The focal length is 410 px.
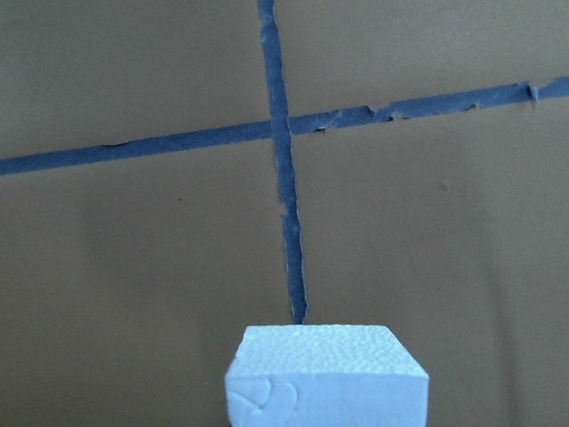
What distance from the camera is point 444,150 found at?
20.9cm

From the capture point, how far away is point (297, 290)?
0.712 ft

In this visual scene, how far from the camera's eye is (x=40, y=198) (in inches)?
9.60

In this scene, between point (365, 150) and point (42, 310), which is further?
point (42, 310)

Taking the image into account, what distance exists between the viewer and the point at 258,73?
0.226m

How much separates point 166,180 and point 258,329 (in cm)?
14.6

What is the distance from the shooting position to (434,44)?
0.212 meters

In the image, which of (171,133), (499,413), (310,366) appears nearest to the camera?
(310,366)

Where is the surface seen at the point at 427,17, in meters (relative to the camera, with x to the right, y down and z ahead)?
(0.074, -0.101, 0.213)

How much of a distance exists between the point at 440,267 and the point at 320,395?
142 mm

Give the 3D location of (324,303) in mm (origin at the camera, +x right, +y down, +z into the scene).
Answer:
(21, 48, 215)

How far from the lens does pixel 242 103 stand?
227 mm

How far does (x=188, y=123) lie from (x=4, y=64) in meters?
0.128

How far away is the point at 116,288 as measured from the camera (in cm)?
23.4

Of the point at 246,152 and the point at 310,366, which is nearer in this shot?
the point at 310,366

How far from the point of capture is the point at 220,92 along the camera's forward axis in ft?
0.751

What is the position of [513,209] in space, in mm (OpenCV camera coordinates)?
(112, -1, 202)

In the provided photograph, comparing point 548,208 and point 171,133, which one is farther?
point 171,133

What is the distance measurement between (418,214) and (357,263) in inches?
1.56

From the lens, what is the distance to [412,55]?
0.214 meters

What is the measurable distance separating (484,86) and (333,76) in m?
0.076

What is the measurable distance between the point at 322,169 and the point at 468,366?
12.2 cm

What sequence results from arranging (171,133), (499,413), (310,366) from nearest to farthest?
(310,366), (499,413), (171,133)
